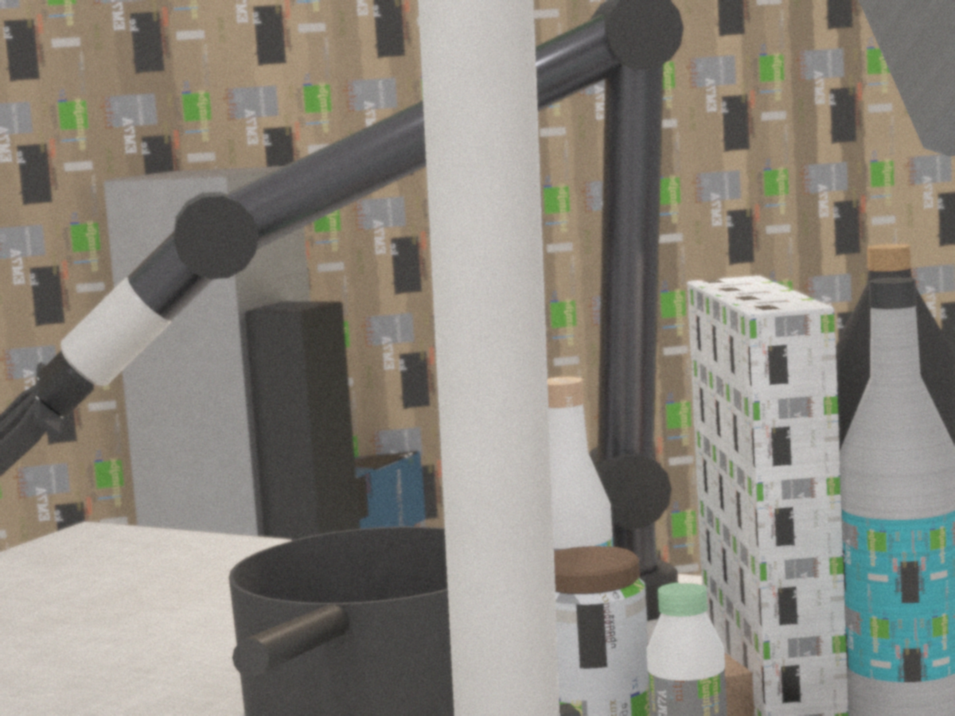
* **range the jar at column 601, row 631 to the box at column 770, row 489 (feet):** 0.5
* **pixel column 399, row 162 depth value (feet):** 4.4
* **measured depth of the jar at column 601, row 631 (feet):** 3.8
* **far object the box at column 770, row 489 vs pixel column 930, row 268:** pixel column 930, row 268
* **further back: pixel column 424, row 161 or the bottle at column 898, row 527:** pixel column 424, row 161
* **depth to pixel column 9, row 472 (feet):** 11.5
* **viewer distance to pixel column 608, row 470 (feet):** 4.7
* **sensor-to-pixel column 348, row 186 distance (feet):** 4.4
